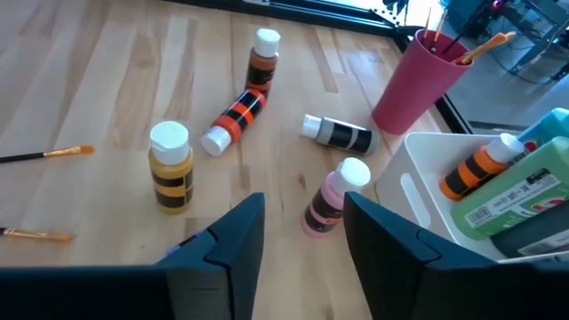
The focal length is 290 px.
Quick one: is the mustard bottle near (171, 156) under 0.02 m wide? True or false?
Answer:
False
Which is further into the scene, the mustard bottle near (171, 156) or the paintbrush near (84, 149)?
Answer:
The paintbrush
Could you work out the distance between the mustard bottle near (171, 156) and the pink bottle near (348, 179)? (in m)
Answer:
0.136 m
